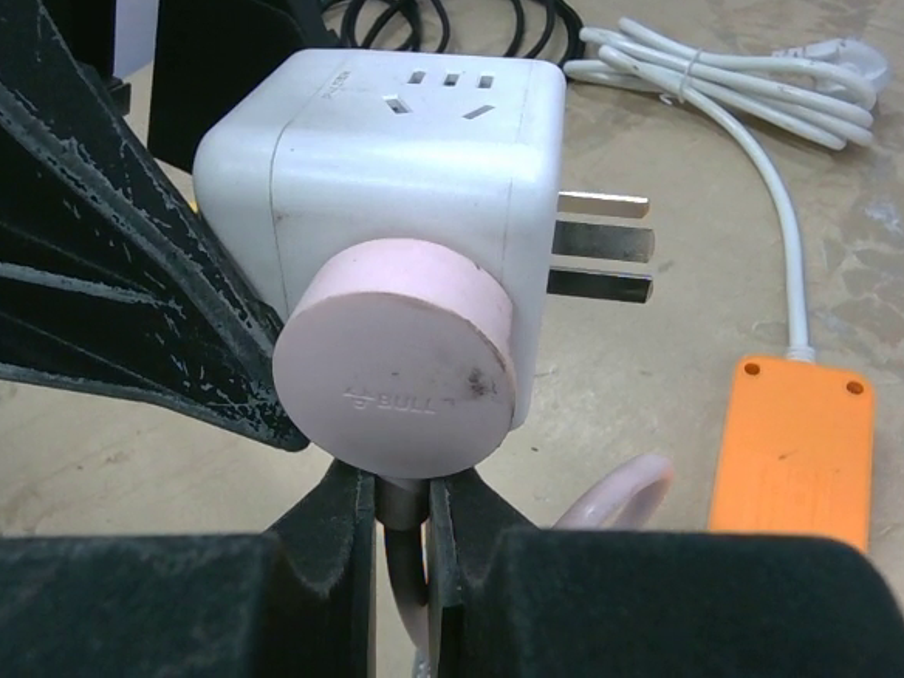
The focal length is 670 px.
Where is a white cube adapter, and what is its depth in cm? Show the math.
Location: (380, 163)
Edges: (230, 253), (546, 274)
Size in the image = √((546 - 230)² + (274 - 253)²) = 317 px
Physical size ≈ 5.1 cm
Distance = focal length × physical size / size in the image = 670 × 5.1 / 317 = 10.8 cm
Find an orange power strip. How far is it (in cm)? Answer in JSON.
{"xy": [799, 421], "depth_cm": 25.3}
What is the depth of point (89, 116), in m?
0.09
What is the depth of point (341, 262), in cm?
10.0
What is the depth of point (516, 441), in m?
0.31
